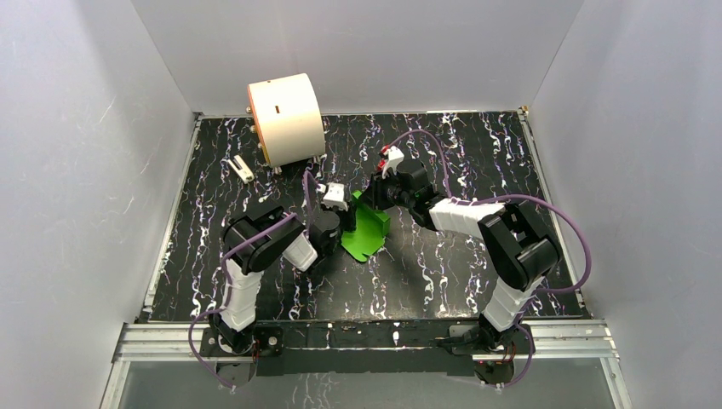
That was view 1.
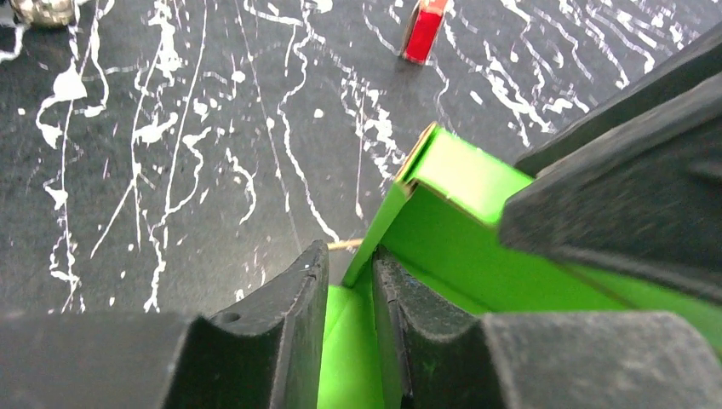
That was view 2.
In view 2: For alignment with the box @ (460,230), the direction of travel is right.
